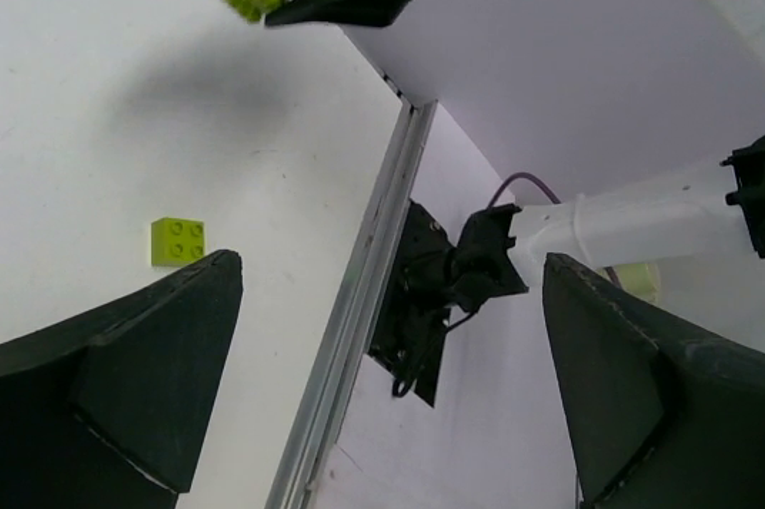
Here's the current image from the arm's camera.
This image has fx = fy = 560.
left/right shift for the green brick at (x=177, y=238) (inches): 6.4 to the left
